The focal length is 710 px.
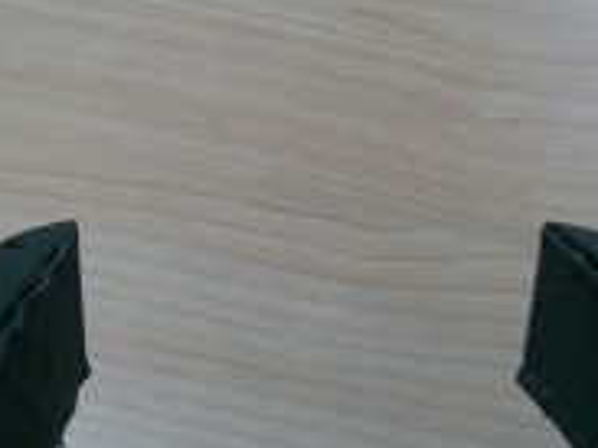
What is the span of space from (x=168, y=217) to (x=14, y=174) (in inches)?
1.91

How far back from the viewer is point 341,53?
9.34 inches

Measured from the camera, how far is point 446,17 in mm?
252

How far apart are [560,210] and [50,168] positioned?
0.142 meters

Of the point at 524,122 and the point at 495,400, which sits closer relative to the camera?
the point at 495,400

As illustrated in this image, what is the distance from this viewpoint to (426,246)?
0.613 ft

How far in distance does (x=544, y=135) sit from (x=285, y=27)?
0.303 feet

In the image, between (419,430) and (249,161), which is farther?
(249,161)

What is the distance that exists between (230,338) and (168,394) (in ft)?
0.065

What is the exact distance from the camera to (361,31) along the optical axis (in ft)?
0.805

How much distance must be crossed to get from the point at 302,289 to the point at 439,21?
0.402 feet

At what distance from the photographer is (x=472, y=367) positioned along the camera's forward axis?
6.52 inches

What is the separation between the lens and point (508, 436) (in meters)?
0.155

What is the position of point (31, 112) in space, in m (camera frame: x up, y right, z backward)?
(0.035, -0.084, -0.215)

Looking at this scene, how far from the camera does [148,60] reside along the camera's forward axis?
0.233 m

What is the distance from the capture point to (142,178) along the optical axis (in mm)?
200

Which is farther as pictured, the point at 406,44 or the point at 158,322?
the point at 406,44

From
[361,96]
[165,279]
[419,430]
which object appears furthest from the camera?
[361,96]

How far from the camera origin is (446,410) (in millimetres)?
158

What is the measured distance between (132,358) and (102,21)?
13.5 cm

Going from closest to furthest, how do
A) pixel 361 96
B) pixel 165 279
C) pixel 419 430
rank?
1. pixel 419 430
2. pixel 165 279
3. pixel 361 96

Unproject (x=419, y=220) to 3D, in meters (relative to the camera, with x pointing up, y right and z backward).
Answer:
(0.001, 0.032, -0.193)

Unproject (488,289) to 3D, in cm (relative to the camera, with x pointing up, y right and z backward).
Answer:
(-1.6, 4.6, -17.9)
